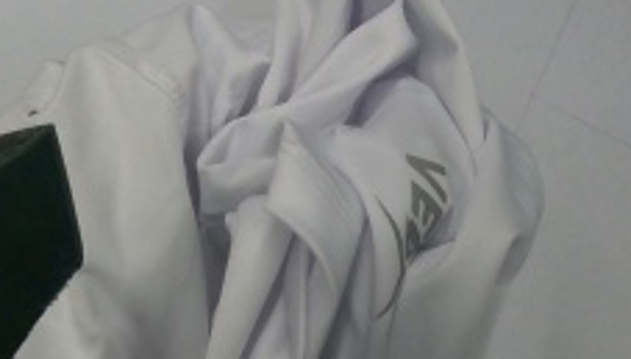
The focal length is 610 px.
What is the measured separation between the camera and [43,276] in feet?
0.259

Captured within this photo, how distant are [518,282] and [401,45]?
9.5 centimetres

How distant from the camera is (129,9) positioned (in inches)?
9.41

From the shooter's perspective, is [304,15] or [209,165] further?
[304,15]

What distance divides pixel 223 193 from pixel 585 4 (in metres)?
0.213

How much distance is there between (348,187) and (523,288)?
0.366 ft

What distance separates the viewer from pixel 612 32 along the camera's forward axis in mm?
266

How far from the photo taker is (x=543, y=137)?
234 mm

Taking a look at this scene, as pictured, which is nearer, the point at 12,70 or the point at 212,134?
the point at 212,134

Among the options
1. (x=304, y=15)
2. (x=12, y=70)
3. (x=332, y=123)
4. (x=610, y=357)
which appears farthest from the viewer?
(x=12, y=70)

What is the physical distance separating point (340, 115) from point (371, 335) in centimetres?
5.6

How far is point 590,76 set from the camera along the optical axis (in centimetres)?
25.2

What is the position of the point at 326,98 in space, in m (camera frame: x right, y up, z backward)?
(0.003, 0.020, -0.149)

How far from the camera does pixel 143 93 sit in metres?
0.144

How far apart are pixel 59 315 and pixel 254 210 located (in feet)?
0.148

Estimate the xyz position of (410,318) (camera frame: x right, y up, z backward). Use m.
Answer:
(0.019, -0.028, -0.118)

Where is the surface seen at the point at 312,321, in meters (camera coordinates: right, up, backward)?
(-0.001, -0.028, -0.116)

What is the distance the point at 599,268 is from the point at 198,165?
0.494 feet

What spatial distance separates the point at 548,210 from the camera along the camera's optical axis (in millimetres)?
219

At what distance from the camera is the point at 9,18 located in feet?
0.754

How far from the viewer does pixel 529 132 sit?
9.21 inches

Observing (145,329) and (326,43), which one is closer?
(145,329)

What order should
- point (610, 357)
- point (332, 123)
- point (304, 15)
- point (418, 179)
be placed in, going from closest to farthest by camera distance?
1. point (418, 179)
2. point (332, 123)
3. point (304, 15)
4. point (610, 357)
